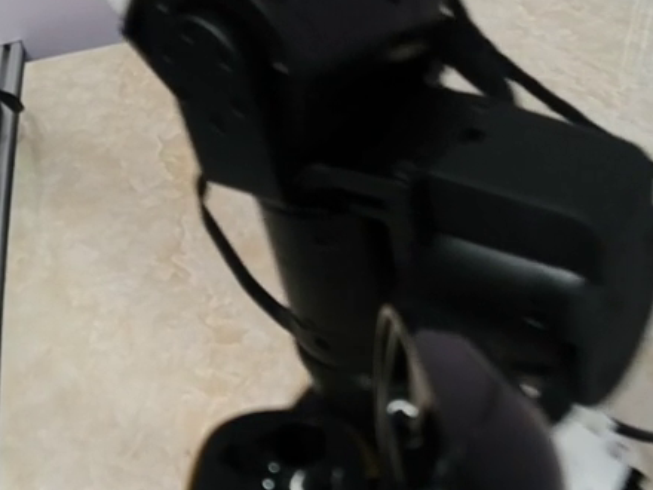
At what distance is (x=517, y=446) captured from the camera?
0.083m

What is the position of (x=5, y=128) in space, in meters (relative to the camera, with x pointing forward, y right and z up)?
(0.605, -0.273, 0.099)

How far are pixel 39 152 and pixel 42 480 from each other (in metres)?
0.301

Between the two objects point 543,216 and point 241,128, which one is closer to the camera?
point 543,216

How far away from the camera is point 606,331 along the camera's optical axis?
0.581ft

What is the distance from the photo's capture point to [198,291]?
18.65 inches

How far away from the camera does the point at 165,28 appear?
0.619 ft

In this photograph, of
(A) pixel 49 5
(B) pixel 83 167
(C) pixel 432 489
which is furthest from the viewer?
(A) pixel 49 5

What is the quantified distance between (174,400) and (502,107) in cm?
28.1

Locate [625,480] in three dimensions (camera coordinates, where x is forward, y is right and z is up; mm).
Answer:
(255, 106, -83)

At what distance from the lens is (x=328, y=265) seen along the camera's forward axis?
0.739 feet

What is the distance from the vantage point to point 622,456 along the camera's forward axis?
0.258m

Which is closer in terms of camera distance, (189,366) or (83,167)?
(189,366)

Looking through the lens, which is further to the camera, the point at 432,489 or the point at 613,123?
the point at 613,123

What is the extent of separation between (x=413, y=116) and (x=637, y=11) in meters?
0.626

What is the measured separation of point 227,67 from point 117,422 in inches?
11.13

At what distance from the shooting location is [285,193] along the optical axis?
0.201 m

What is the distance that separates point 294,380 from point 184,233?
0.146 metres

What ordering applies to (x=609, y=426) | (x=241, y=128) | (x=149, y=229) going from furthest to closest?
1. (x=149, y=229)
2. (x=609, y=426)
3. (x=241, y=128)

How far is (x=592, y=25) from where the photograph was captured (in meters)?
0.703

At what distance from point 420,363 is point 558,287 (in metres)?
0.093

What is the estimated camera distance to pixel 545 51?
0.669m

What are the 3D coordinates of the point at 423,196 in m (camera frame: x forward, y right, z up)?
(0.189, 0.024, 0.012)
